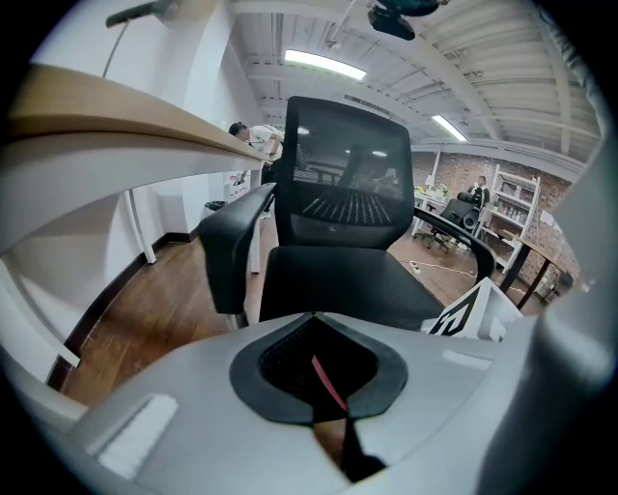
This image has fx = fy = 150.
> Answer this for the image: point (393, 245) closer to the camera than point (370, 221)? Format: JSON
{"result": false}
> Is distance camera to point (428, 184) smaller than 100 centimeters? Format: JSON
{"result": false}
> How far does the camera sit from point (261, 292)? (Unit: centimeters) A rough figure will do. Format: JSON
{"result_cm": 86}
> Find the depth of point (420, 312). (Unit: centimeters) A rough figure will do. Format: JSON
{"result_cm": 30}
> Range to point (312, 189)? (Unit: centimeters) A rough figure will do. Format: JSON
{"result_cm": 42}
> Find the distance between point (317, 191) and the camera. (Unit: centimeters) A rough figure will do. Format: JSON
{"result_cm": 42}
